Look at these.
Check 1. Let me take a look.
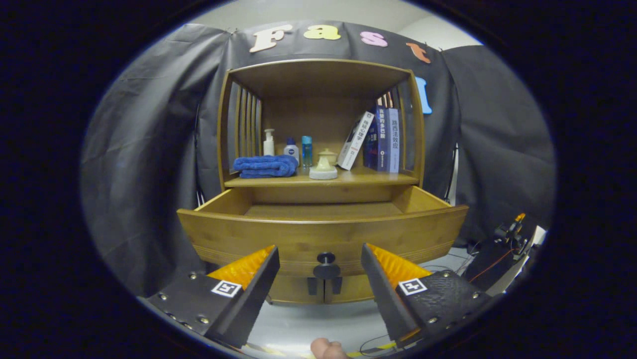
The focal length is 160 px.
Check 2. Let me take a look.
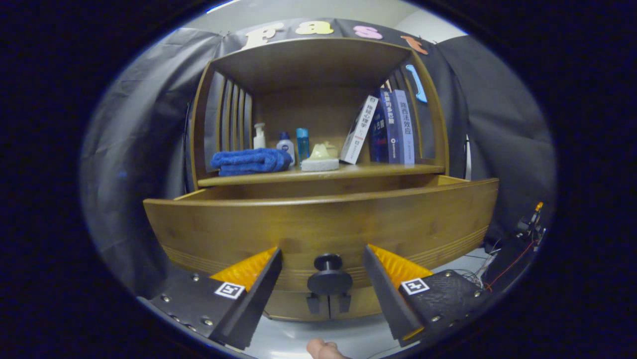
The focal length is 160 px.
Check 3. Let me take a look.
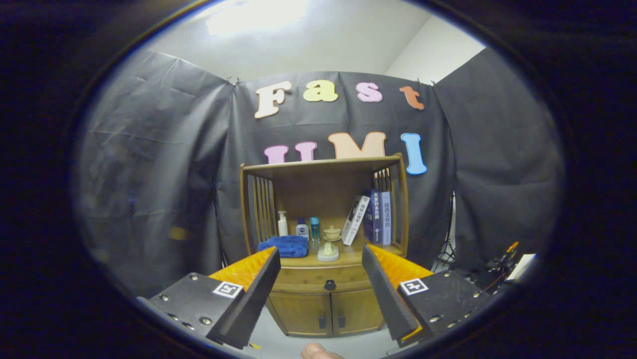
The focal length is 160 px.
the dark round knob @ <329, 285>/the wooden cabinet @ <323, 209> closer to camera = The dark round knob
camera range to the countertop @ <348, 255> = 546 millimeters
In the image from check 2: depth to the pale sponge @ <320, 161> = 301 millimeters
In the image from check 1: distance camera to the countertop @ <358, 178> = 434 millimeters
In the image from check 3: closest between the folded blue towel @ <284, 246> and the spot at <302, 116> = The folded blue towel @ <284, 246>
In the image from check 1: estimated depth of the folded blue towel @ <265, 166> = 424 millimeters
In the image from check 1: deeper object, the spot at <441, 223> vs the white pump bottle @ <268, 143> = The white pump bottle @ <268, 143>
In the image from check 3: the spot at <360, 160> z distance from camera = 508 millimeters
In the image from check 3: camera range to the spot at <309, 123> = 915 millimeters
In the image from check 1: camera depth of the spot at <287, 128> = 680 millimeters
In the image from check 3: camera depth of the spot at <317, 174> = 767 millimeters
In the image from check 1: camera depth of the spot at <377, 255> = 124 millimeters
